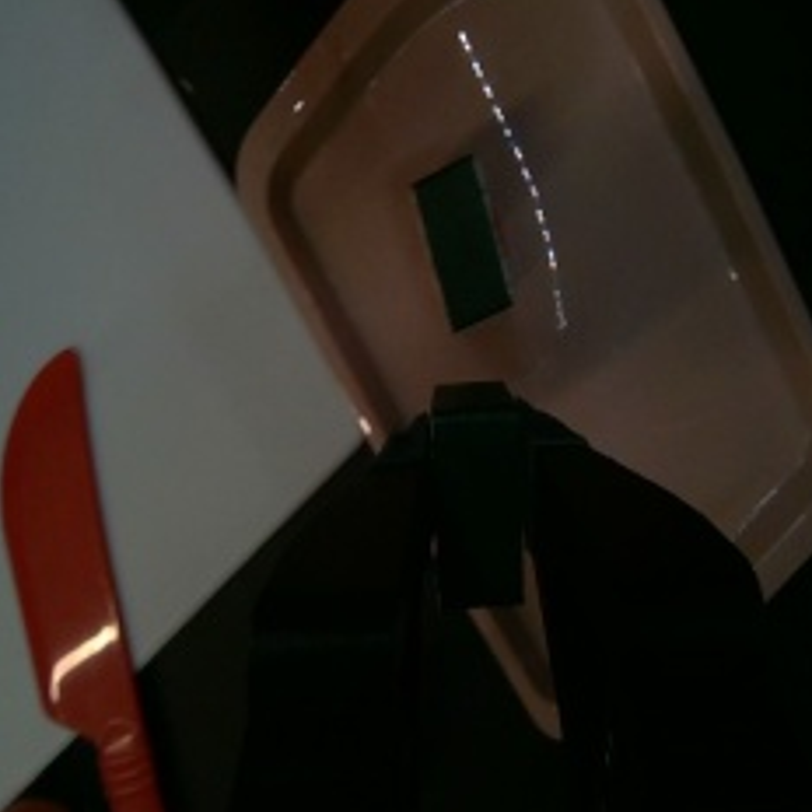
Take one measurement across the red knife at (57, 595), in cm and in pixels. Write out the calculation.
Real size ~ 3.6 cm
Edges: (23, 602), (113, 586)
Size in the image = sqrt((113 - 23)**2 + (602 - 586)**2) = 91 px
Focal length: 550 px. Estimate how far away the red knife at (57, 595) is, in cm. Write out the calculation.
Distance from the camera = focal length * real size / size in the image = 550 * 3.6 / 91 = 21.8 cm
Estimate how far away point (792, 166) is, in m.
0.20
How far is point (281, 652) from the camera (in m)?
0.07
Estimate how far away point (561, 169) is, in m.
0.20
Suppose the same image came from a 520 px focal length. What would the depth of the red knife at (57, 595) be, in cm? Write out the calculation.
Distance from the camera = focal length * real size / size in the image = 520 * 3.6 / 91 = 20.6 cm
